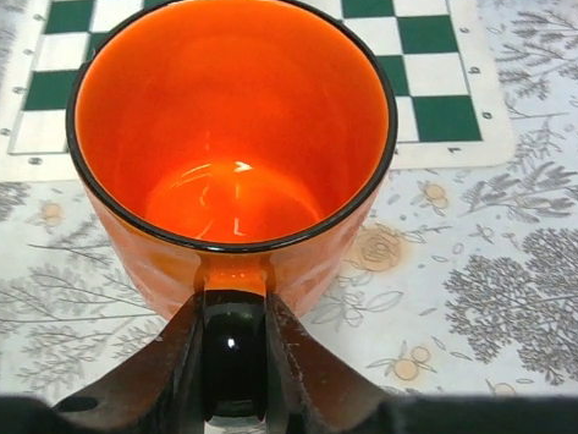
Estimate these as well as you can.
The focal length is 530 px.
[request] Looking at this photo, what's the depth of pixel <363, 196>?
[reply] 130 mm.
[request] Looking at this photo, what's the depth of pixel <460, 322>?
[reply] 277 mm.
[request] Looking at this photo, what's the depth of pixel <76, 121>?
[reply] 133 mm.
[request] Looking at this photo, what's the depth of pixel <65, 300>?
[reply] 281 mm.
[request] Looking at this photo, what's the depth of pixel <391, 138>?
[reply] 133 mm.
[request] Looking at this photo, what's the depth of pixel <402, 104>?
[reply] 349 mm.
